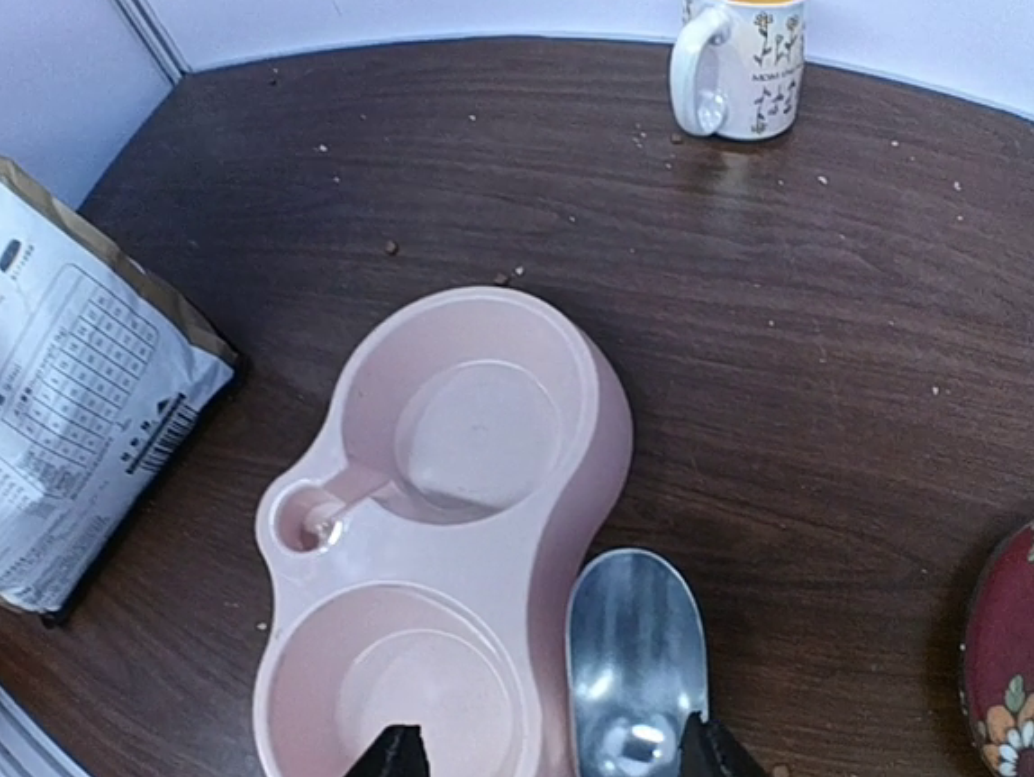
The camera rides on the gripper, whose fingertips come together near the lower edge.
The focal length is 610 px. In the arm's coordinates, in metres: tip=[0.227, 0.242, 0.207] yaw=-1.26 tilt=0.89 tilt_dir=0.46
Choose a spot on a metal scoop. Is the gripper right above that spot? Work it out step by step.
Metal scoop: at (638, 678)
Spot straight below the gripper: (617, 728)
Gap right in the image ≈ 0.010 m
Gap up in the image ≈ 0.020 m
Image right, in the arm's axes = (cos(yaw), sin(yaw)) = (cos(-1.26), sin(-1.26)) = (0.306, -0.952)
Image up, in the arm's axes = (-sin(yaw), cos(yaw)) = (0.952, 0.306)
Move = gap right · image right + gap up · image up = 0.010 · (0.306, -0.952) + 0.020 · (0.952, 0.306) = (0.022, -0.003) m
New position = tip + move = (0.227, 0.242) + (0.022, -0.003) = (0.249, 0.239) m
Length of the move = √(0.022² + (-0.003)²) = 0.022 m
Lined up (within 0.02 m)? 0.022 ≥ 0.02, so no
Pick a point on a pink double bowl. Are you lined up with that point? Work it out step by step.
Pink double bowl: at (427, 534)
Spot straight below the gripper: (617, 728)
Gap right in the image ≈ -0.079 m
Gap up in the image ≈ 0.084 m
Image right, in the arm's axes = (cos(yaw), sin(yaw)) = (cos(-1.26), sin(-1.26)) = (0.306, -0.952)
Image up, in the arm's axes = (-sin(yaw), cos(yaw)) = (0.952, 0.306)
Move = gap right · image right + gap up · image up = -0.079 · (0.306, -0.952) + 0.084 · (0.952, 0.306) = (0.056, 0.101) m
New position = tip + move = (0.227, 0.242) + (0.056, 0.101) = (0.283, 0.343) m
Length of the move = √(0.056² + 0.101²) = 0.115 m
Lined up (within 0.02 m)? 0.115 ≥ 0.02, so no
